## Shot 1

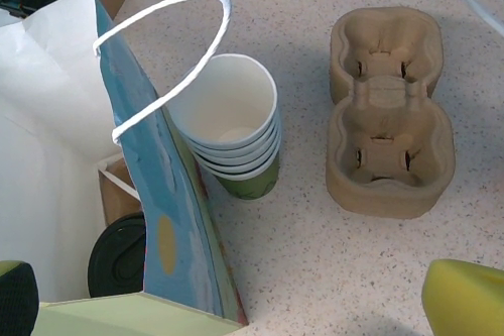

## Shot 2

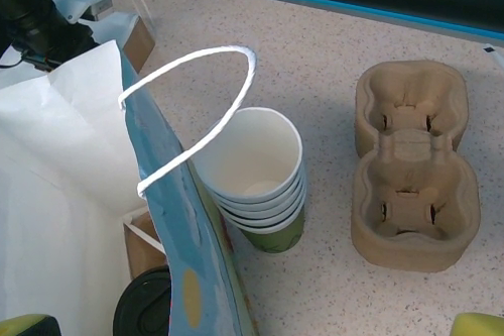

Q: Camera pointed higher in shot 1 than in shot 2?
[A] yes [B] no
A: [B]
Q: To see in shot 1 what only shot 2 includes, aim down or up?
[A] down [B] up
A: [B]
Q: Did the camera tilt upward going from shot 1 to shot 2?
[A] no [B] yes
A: [B]
